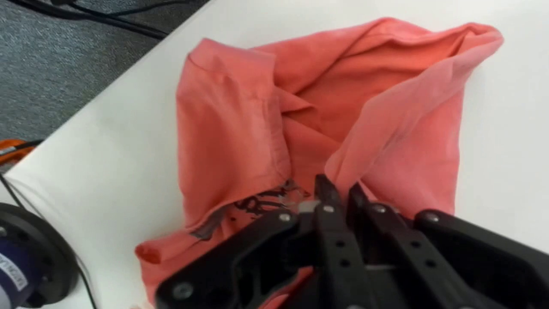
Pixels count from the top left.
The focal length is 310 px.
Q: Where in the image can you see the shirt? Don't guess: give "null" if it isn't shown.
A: 231,124
